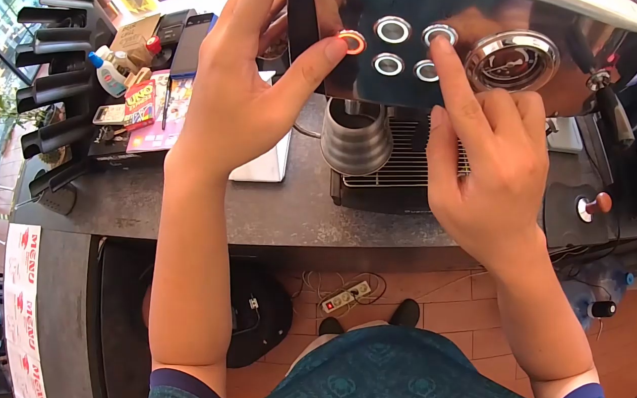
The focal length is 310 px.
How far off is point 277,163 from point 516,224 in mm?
457

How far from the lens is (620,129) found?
0.451 feet

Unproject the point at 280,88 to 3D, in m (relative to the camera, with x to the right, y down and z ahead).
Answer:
(-0.024, -0.066, 0.179)

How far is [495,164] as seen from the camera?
0.506 feet

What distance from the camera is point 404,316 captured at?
1.274m

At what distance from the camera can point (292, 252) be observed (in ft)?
4.482

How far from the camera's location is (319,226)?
1.910ft

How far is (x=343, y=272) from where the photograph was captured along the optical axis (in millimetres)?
1362

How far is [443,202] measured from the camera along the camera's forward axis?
0.627 ft

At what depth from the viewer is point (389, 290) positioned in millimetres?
1312

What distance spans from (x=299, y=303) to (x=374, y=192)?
996mm

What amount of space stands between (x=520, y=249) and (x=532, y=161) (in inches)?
2.63

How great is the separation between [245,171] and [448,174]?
0.439m

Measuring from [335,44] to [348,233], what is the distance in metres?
0.428

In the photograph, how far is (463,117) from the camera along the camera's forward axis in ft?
0.518

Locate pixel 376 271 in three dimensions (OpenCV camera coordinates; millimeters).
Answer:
(256, 321, 1337)

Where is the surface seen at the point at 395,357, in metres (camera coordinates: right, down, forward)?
(0.085, 0.185, 0.320)

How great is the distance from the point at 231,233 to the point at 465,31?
20.77 inches
